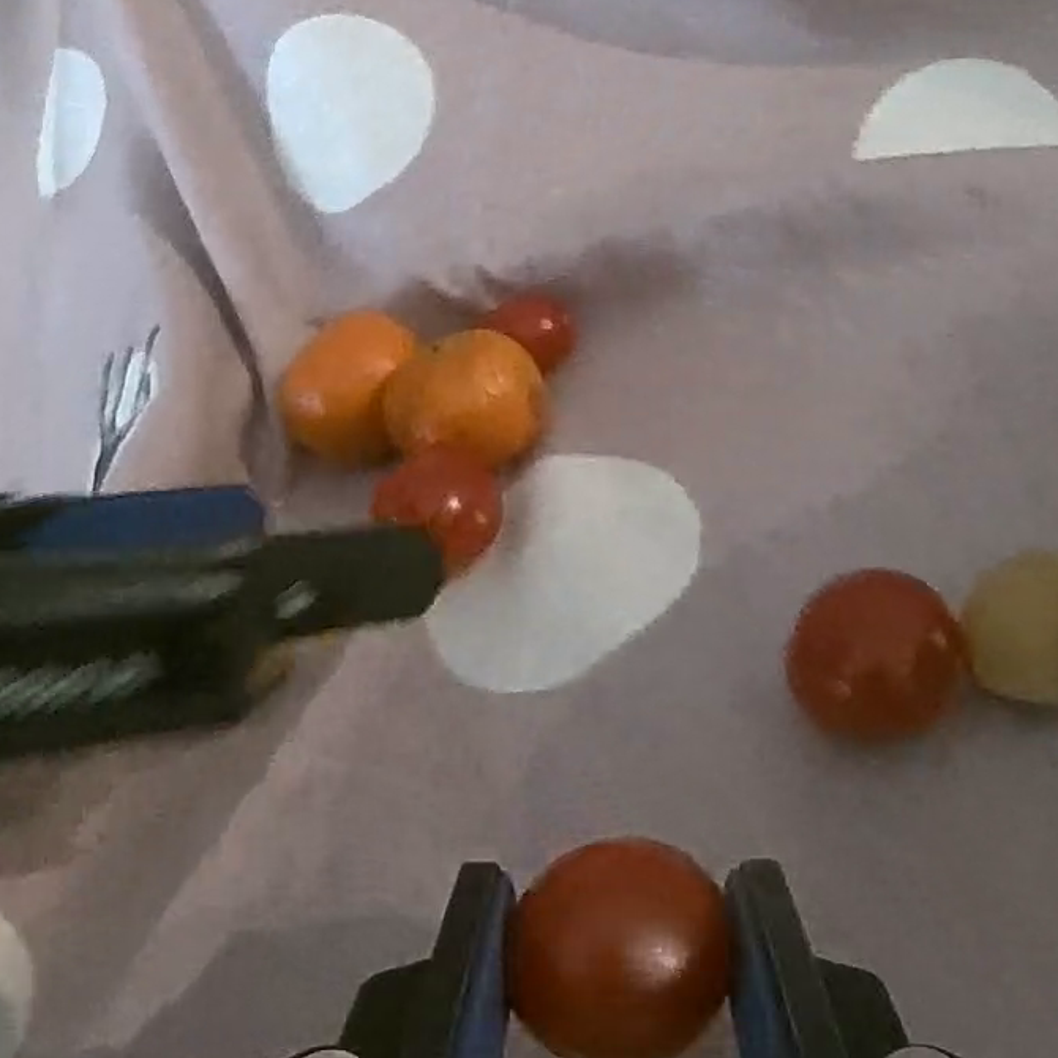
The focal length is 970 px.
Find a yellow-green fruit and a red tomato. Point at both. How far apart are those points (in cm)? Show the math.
Yellow-green fruit: pixel (1049, 635), depth ≈ 14.0 cm
Red tomato: pixel (874, 664), depth ≈ 14.7 cm
Gap across the image ≈ 2.7 cm
Depth gap = 14.7 - 14.0 = 0.7 cm
Straight-line distance = sqrt(gap across the image^2 + depth gap^2) = sqrt(2.7^2 + 0.7^2) = 2.8 cm
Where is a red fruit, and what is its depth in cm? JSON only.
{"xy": [444, 493], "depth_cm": 21.9}
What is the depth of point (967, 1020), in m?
0.115
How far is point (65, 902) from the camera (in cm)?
19.0
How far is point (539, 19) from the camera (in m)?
0.269
